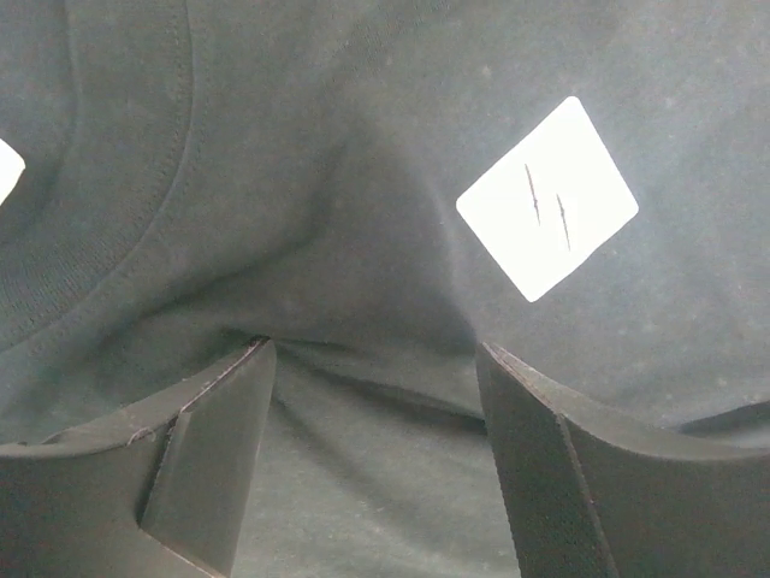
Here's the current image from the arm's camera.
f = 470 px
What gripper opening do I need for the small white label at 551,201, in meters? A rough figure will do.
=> 0.05
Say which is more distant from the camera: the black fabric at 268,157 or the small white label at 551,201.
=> small white label
